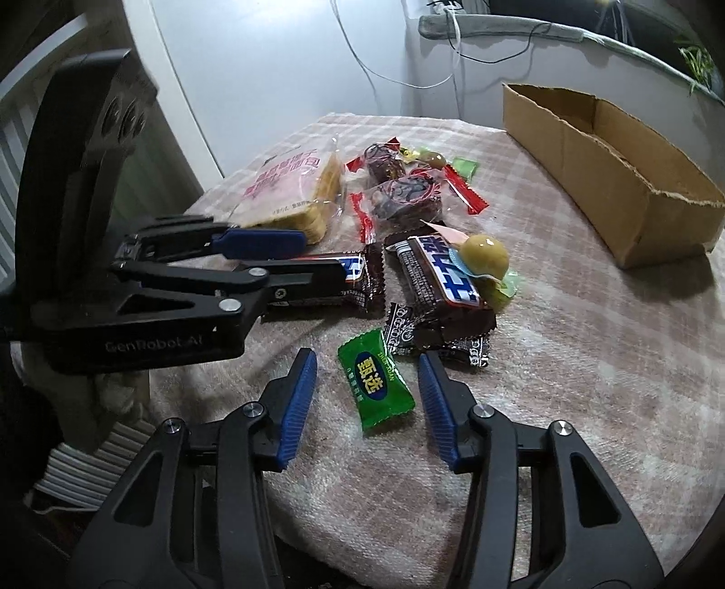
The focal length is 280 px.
closer to camera: point [245, 443] or point [362, 443]? Tell me briefly.
Point [245, 443] is nearer the lens.
closer to camera: point [369, 100] or point [246, 318]? Tell me briefly.
Point [246, 318] is nearer the lens.
closer to camera: point [453, 317] or point [502, 161]? Tell me briefly.
Point [453, 317] is nearer the lens.
Along the viewing direction, how far away is point [434, 335]? Tell me briefly.
Maybe 11.9 centimetres.
Between point [434, 335] and point [245, 443], how far is it? Tell me briefly.
Somewhere around 8.8 centimetres.
